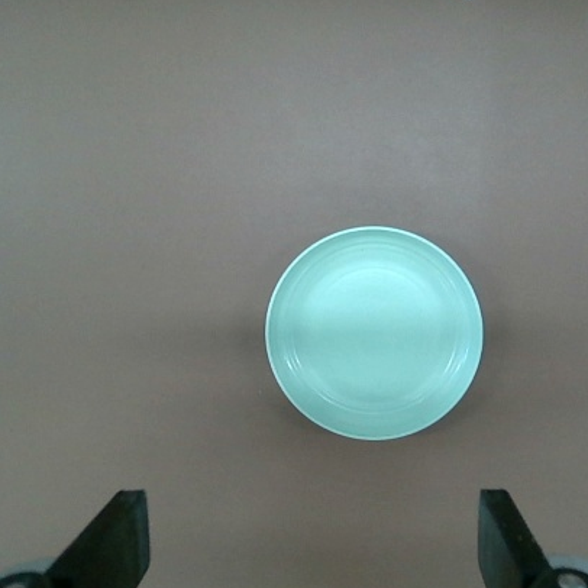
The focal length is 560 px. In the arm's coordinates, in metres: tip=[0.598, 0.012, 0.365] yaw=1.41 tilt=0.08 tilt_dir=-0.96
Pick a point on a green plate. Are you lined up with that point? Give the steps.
Green plate: pixel (372, 319)
Where the gripper would land: (361, 301)
Gap right in the image ≈ 0.010 m
Gap up in the image ≈ -0.018 m
Image right, in the arm's axes = (cos(yaw), sin(yaw)) = (cos(1.41), sin(1.41)) = (0.160, 0.987)
Image up, in the arm's axes = (-sin(yaw), cos(yaw)) = (-0.987, 0.160)
Move = gap right * image right + gap up * image up = 0.010 * (0.160, 0.987) + (-0.018) * (-0.987, 0.160) = (0.019, 0.007) m
New position = tip + move = (0.598, 0.012) + (0.019, 0.007) = (0.617, 0.019) m
Length of the move = sqrt(0.019^2 + 0.007^2) = 0.02025 m
Lined up (within 0.02 m)? 0.02025 >= 0.02, so no
